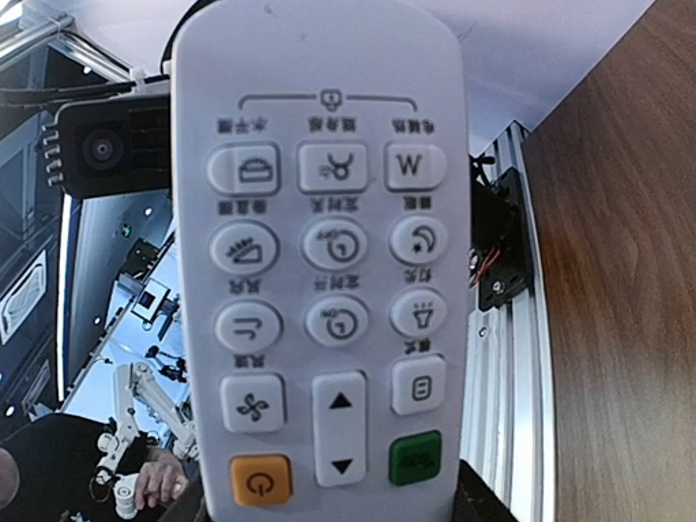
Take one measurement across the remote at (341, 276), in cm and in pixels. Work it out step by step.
True span ~ 4.3 cm
Endpoints: (181, 276), (466, 276)
Span in pixels = 466 - 181 = 285 px
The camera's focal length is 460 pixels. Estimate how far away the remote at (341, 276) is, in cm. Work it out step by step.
Depth = focal length * true span / span in pixels = 460 * 4.3 / 285 = 6.9 cm
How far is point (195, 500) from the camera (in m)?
0.077
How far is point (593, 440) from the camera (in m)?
0.245
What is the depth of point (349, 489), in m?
0.070
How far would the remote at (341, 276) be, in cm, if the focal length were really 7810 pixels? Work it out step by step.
Depth = focal length * true span / span in pixels = 7810 * 4.3 / 285 = 117.8 cm
